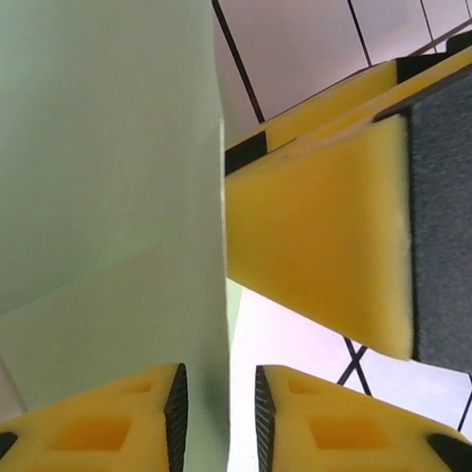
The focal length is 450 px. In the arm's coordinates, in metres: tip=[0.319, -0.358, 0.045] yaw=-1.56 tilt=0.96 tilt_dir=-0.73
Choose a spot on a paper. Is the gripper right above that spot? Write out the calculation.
Paper: pixel (49, 71)
Going straight down, the gripper lands at: (128, 368)
Error right in the picture ≈ -0.027 m
Error up in the picture ≈ 0.074 m
Picture right, in the arm's axes = (cos(yaw), sin(yaw)) = (cos(-1.56), sin(-1.56)) = (0.011, -1.000)
Picture up, in the arm's axes = (-sin(yaw), cos(yaw)) = (1.000, 0.011)
Move = error right × picture right + error up × picture up = -0.027 × (0.011, -1.000) + 0.074 × (1.000, 0.011) = (0.074, 0.028) m
Goal = tip + move = (0.319, -0.358) + (0.074, 0.028) = (0.393, -0.330) m
Length of the move = √(0.074² + 0.028²) = 0.079 m
Lined up (within 0.02 m)? 0.079 ≥ 0.02, so no
